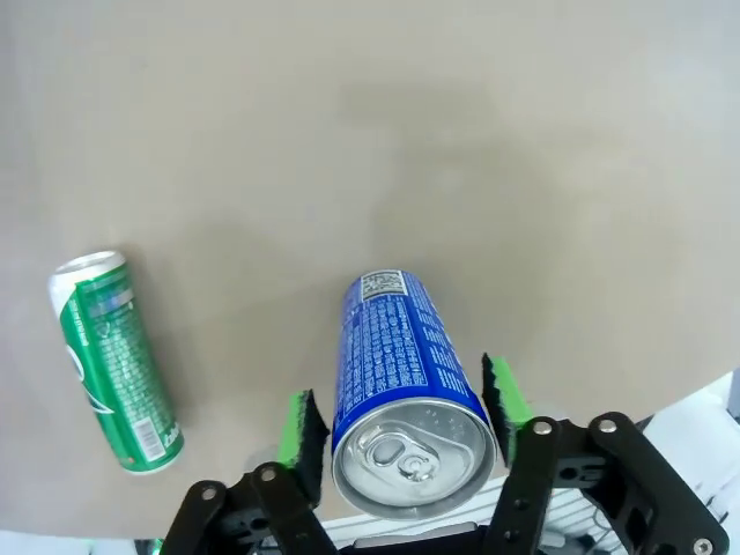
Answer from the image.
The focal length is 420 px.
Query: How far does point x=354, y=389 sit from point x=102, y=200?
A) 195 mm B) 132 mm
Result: A) 195 mm
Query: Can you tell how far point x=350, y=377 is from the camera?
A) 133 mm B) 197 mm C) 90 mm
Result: A) 133 mm
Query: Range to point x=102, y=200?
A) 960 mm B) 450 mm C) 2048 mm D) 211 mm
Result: D) 211 mm
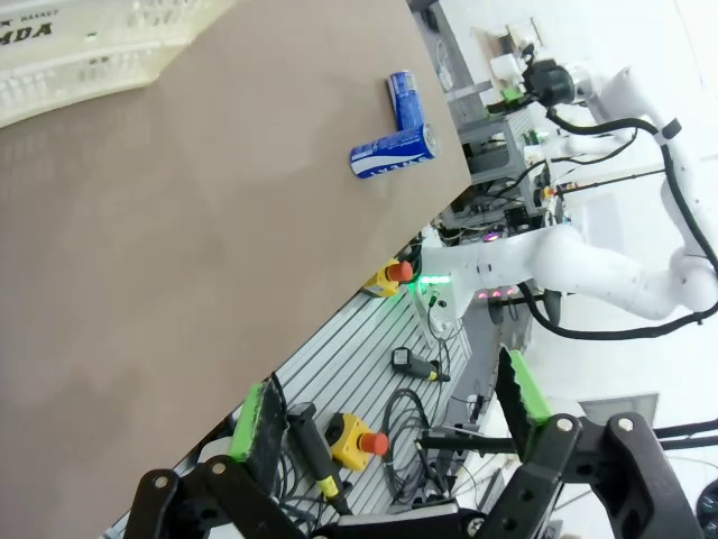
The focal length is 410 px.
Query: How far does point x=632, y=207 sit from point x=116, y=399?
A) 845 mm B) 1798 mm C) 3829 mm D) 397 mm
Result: C) 3829 mm
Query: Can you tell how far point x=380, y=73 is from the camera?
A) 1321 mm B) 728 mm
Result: B) 728 mm
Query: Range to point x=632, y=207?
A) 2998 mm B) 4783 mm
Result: A) 2998 mm
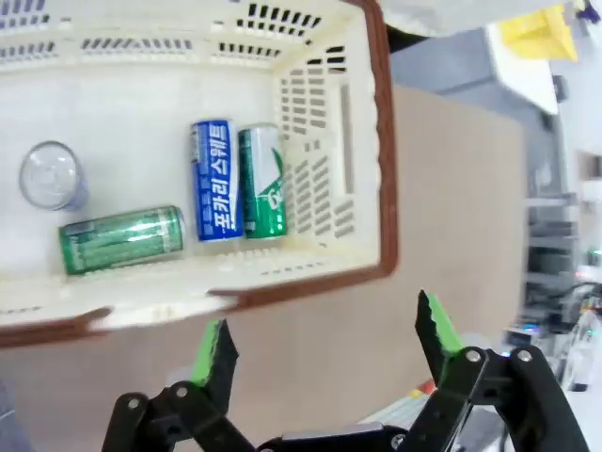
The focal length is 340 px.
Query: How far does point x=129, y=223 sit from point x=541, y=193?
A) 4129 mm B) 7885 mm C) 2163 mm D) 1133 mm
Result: A) 4129 mm
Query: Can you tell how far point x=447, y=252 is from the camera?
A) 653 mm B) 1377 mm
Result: A) 653 mm
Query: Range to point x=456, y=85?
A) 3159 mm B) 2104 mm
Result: B) 2104 mm
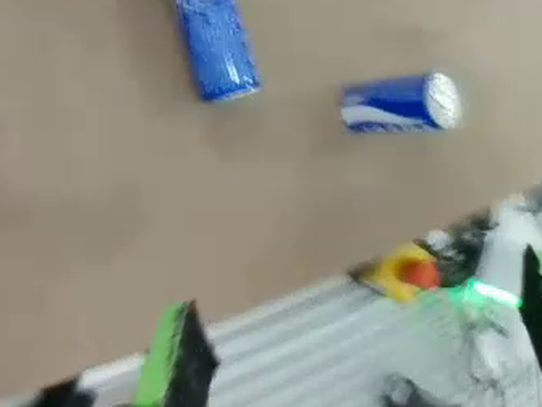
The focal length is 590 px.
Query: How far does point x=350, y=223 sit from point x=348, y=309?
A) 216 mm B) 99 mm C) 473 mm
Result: A) 216 mm
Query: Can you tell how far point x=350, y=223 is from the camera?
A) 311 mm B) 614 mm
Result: B) 614 mm
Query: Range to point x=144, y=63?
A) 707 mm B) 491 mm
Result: B) 491 mm
